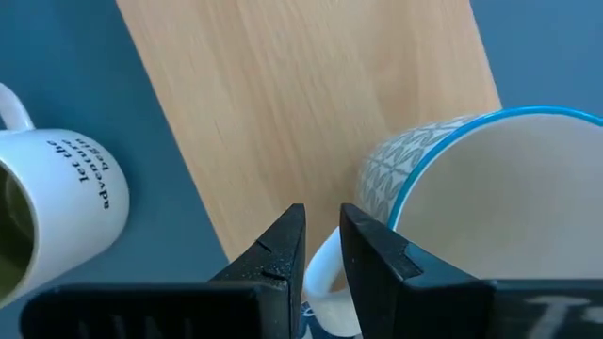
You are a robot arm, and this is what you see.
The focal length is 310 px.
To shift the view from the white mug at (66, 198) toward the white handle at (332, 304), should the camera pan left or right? right
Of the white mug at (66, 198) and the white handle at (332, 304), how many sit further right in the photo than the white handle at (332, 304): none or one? none
